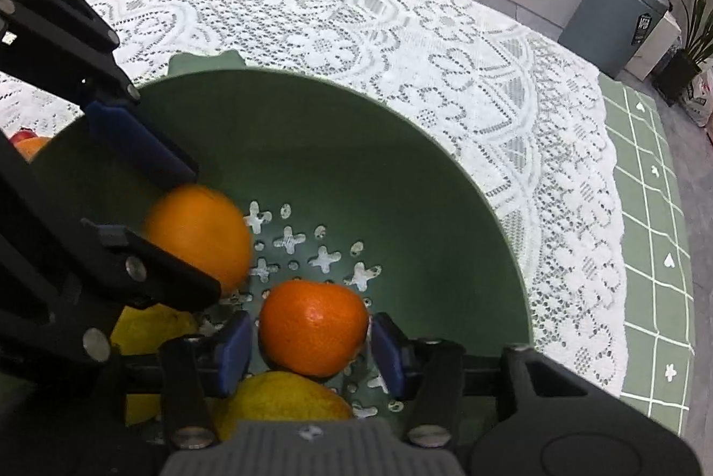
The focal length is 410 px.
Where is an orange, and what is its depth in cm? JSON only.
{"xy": [313, 325], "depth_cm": 14.2}
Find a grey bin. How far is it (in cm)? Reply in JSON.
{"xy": [614, 17], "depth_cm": 83.4}
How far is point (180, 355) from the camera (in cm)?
9.4
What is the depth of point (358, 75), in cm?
27.7
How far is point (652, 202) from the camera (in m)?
0.269
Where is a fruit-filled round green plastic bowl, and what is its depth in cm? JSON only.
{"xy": [346, 194], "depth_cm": 19.0}
